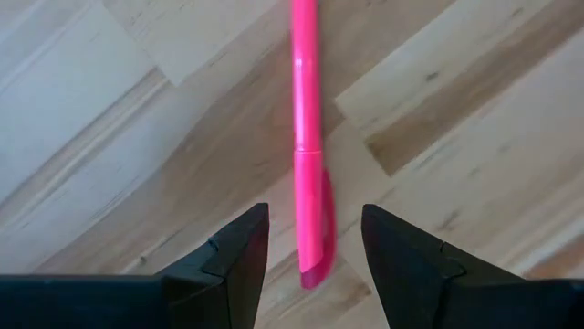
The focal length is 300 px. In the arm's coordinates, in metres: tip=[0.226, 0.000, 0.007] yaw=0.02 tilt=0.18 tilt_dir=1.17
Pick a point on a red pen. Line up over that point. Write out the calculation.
Red pen: at (310, 174)
Where the gripper would land: (315, 204)
Offset right in the picture ≈ -0.002 m
Offset up in the picture ≈ 0.014 m
Picture right, in the arm's axes = (cos(yaw), sin(yaw)) = (cos(0.02), sin(0.02)) = (1.000, 0.020)
Picture up, in the arm's axes = (-sin(yaw), cos(yaw)) = (-0.020, 1.000)
Move = offset right × picture right + offset up × picture up = -0.002 × (1.000, 0.020) + 0.014 × (-0.020, 1.000) = (-0.002, 0.014) m
New position = tip + move = (0.226, 0.000) + (-0.002, 0.014) = (0.224, 0.014) m
Distance to move = √((-0.002)² + 0.014²) = 0.014 m
Lined up already (within 0.02 m)? 0.014 < 0.02, so yes
